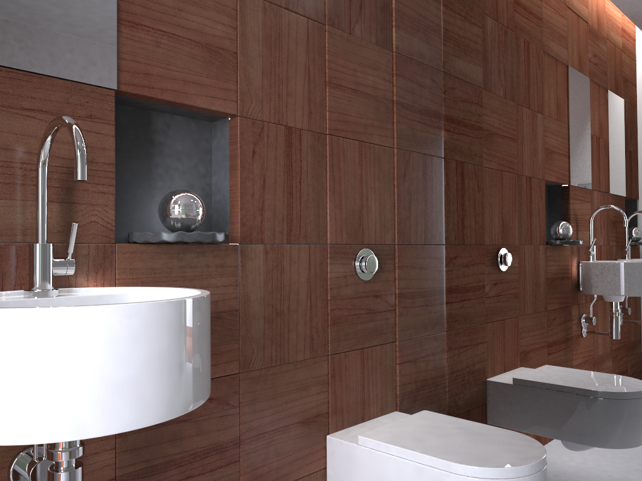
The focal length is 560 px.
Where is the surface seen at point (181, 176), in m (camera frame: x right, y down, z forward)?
(-0.35, -0.16, 1.39)

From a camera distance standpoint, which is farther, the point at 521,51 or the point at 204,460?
the point at 521,51

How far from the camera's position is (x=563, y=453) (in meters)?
1.73

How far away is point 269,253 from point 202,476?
55 centimetres

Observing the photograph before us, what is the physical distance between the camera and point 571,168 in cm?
172

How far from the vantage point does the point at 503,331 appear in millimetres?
1871

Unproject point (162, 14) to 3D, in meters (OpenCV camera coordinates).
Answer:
(-0.35, -0.50, 1.24)

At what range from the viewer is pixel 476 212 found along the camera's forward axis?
1943mm

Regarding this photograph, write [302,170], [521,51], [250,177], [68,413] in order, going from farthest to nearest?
[521,51] → [302,170] → [250,177] → [68,413]

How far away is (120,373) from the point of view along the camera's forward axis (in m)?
0.72

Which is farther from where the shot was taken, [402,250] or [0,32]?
[402,250]

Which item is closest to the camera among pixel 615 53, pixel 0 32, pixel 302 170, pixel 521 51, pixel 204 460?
pixel 0 32

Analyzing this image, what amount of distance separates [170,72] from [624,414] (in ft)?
5.07

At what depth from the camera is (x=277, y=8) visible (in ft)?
4.85

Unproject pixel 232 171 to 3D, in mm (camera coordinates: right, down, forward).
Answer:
(-223, -172, 1396)

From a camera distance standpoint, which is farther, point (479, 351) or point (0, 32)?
point (479, 351)

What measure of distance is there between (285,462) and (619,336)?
1.02 m

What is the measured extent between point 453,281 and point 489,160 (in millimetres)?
447

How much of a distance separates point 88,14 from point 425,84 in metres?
1.19

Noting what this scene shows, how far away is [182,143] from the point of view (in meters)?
1.40

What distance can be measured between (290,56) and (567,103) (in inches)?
34.6

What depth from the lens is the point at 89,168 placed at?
43.7 inches

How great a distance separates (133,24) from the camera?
118cm
